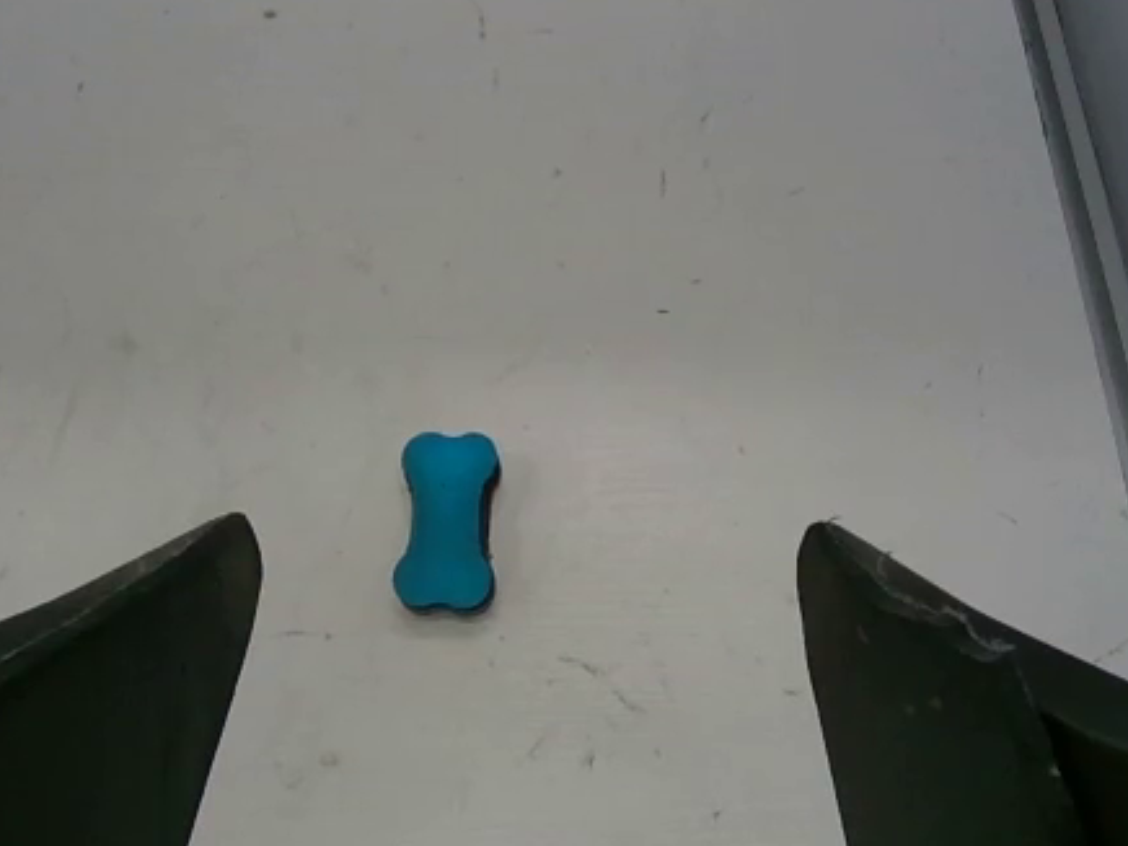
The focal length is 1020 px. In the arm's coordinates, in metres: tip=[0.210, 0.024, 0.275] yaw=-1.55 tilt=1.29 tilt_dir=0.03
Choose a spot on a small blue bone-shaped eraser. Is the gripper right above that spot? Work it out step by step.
Small blue bone-shaped eraser: pixel (443, 573)
Going straight down, the gripper lands at: (575, 744)
Gap right in the image ≈ -0.052 m
Gap up in the image ≈ 0.062 m
Image right, in the arm's axes = (cos(yaw), sin(yaw)) = (cos(-1.55), sin(-1.55)) = (0.021, -1.000)
Image up, in the arm's axes = (-sin(yaw), cos(yaw)) = (1.000, 0.021)
Move = gap right × image right + gap up × image up = -0.052 × (0.021, -1.000) + 0.062 × (1.000, 0.021) = (0.061, 0.053) m
Target = tip + move = (0.210, 0.024) + (0.061, 0.053) = (0.271, 0.077) m
Length of the move = √(0.061² + 0.053²) = 0.081 m
Lined up (within 0.02 m)? 0.081 ≥ 0.02, so no
